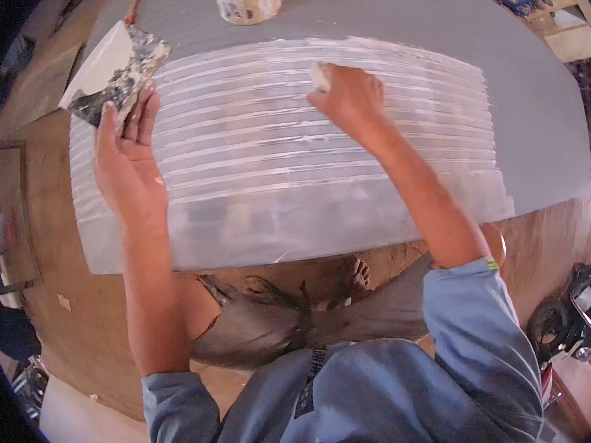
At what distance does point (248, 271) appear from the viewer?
0.69 m

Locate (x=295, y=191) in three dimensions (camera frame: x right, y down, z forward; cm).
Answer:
(0.1, -4.5, 34.4)

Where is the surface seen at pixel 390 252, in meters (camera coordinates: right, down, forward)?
(0.324, 0.108, 0.729)

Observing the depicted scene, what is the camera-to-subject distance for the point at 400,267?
73.6cm

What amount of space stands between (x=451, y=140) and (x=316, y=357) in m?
0.46

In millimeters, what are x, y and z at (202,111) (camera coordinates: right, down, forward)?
(-149, -169, 302)

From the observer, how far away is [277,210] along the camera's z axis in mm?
350

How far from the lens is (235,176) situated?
0.33 meters

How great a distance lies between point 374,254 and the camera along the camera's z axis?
0.73 metres

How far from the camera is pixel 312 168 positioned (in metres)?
0.34

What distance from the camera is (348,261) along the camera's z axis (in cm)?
68.4

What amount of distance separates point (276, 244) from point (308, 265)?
0.34 meters

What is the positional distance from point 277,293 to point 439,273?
0.53 m

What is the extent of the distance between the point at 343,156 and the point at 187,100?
269mm

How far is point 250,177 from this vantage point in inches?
13.10

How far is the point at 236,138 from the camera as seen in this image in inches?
12.52
